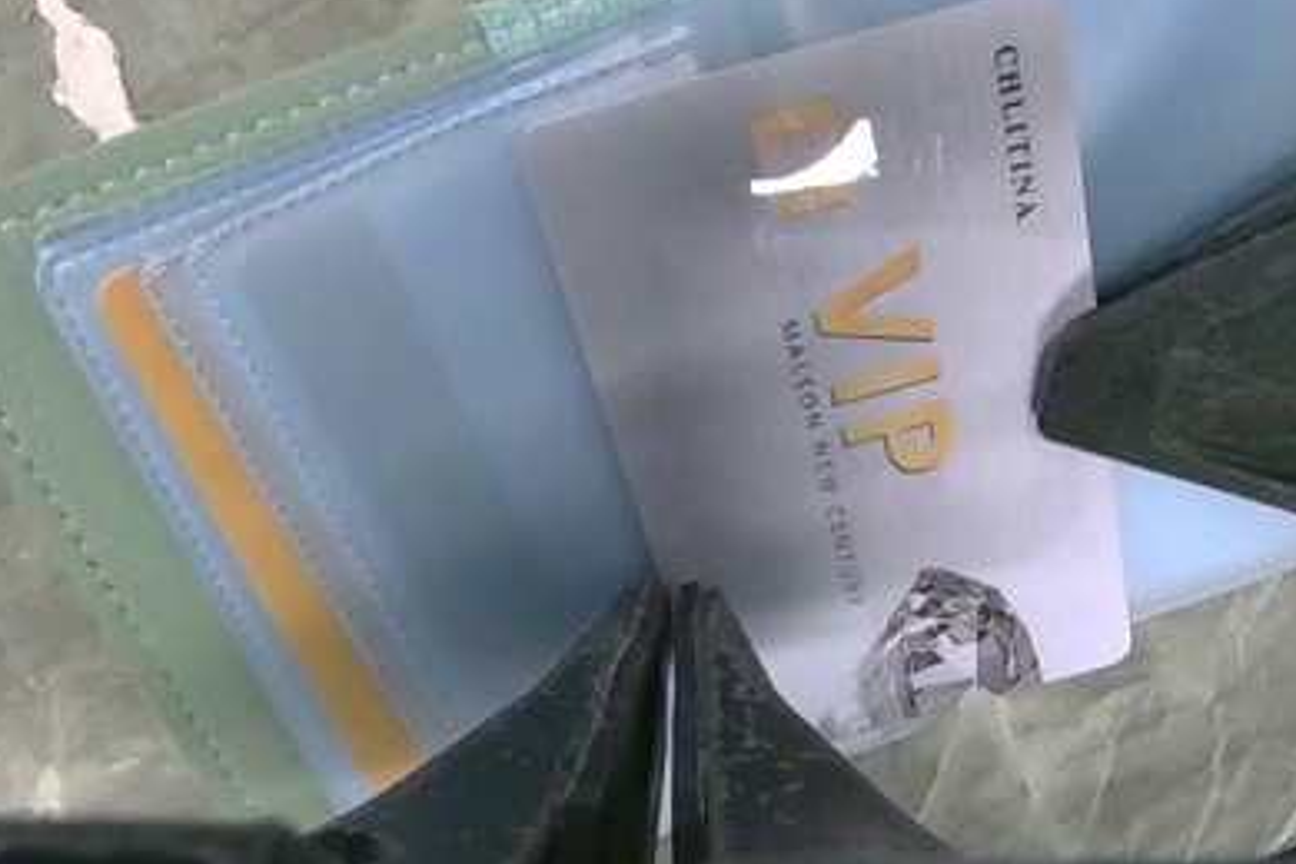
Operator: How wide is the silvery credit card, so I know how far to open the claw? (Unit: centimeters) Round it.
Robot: 5
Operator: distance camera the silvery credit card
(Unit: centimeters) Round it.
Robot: 14
